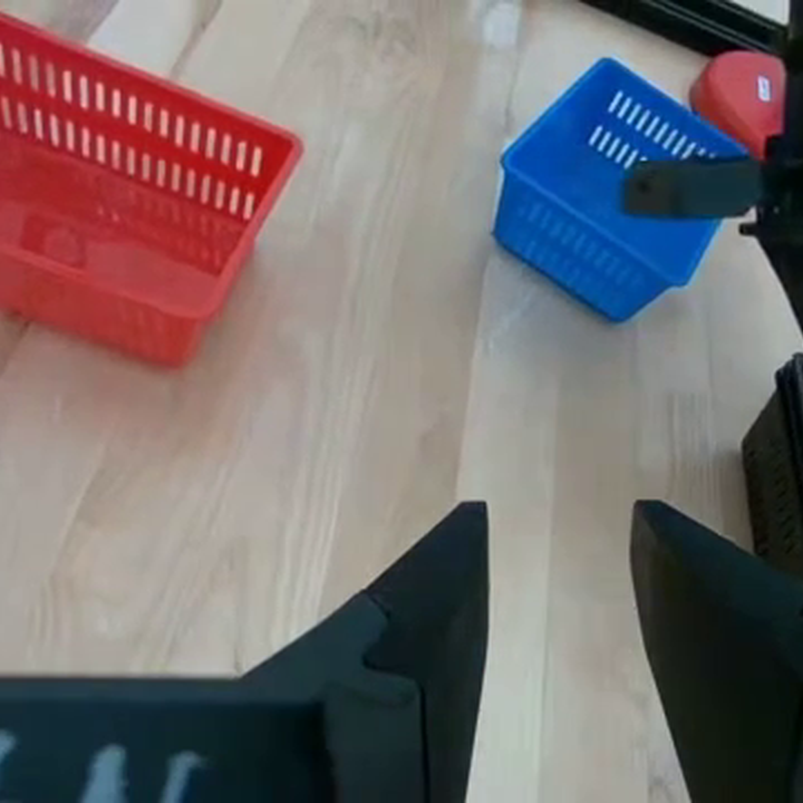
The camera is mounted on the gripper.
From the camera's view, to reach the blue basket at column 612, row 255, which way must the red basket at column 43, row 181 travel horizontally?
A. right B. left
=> A
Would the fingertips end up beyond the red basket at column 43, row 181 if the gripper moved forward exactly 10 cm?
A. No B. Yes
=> A
